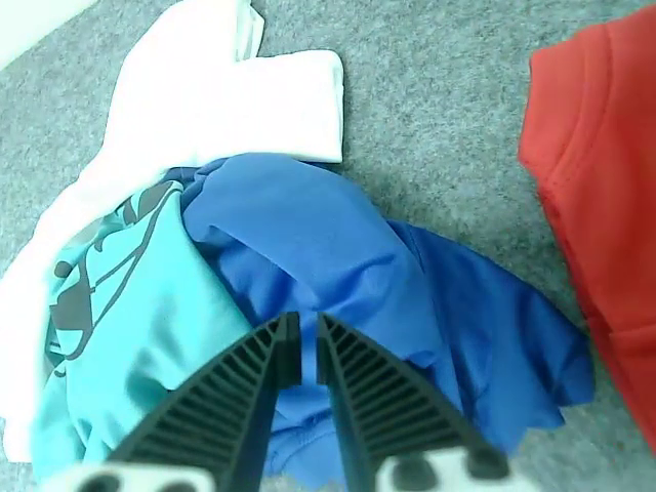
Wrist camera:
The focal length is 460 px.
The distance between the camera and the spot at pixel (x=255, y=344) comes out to 0.117m.
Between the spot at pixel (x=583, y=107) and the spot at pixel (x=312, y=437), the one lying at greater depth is the spot at pixel (x=312, y=437).
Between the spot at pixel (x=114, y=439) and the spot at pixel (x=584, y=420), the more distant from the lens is the spot at pixel (x=114, y=439).
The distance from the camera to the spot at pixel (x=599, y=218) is 0.164m.
